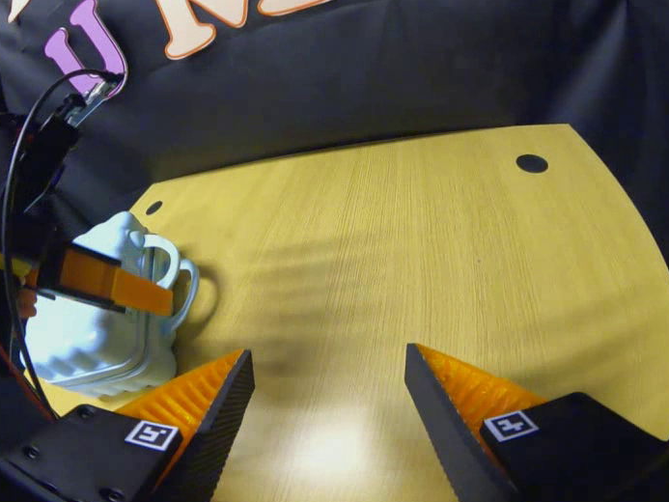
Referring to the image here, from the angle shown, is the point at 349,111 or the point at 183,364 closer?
the point at 183,364

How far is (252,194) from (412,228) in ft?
1.138

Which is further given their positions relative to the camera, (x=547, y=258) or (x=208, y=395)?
(x=547, y=258)

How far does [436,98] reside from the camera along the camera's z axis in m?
0.495

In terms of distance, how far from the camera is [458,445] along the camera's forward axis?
2.96 inches

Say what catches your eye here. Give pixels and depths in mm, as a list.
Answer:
- suitcase [103,321]: 270 mm

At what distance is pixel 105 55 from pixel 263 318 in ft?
2.432

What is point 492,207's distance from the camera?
404 mm

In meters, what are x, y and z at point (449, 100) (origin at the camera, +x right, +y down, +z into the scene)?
(0.223, -0.317, 0.494)

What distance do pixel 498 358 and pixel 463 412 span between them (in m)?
0.231

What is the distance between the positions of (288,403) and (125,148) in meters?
0.831

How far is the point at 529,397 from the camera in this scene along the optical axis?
0.088 meters

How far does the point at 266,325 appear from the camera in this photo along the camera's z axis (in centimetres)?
39.0

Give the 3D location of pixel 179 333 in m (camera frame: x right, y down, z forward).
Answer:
(-0.237, 0.150, 0.421)

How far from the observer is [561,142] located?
442 millimetres

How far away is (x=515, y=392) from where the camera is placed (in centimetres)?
9.3

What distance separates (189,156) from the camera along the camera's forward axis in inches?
27.55

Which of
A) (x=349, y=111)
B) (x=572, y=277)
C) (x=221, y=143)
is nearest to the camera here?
(x=572, y=277)
